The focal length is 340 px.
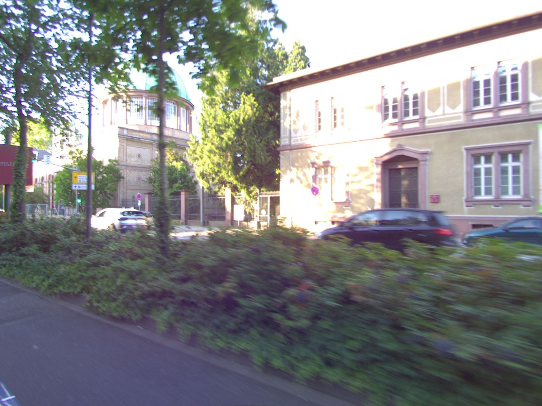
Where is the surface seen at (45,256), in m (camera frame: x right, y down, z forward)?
(-4.83, 1.11, 6.92)

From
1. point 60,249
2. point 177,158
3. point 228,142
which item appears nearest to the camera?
point 60,249

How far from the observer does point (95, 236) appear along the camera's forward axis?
780cm

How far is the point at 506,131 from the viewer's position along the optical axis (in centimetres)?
1725

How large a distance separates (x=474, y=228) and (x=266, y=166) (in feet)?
59.4

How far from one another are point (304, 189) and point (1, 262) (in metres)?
18.1

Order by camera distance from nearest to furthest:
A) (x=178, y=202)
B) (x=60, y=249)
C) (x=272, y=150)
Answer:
(x=60, y=249) → (x=272, y=150) → (x=178, y=202)

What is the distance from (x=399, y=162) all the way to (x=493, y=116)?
4886mm

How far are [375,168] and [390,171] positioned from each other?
1043 mm

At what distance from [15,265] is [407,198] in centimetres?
1920

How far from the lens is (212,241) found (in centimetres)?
585

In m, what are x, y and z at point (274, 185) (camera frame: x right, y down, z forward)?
(0.23, -1.41, 28.06)

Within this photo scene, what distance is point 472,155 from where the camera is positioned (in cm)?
1800

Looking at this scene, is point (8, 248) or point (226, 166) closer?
point (8, 248)

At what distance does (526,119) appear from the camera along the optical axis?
1682 centimetres

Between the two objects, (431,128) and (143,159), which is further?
(143,159)

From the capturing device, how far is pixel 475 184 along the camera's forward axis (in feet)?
59.4

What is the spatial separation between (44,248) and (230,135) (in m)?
14.6

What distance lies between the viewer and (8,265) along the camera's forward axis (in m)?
7.09

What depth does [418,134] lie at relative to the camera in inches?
762

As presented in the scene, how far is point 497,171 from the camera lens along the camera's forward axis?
17.5 metres

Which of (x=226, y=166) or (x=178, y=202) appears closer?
(x=226, y=166)

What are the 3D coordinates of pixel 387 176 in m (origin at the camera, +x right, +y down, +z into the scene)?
(7.00, -1.55, 20.90)
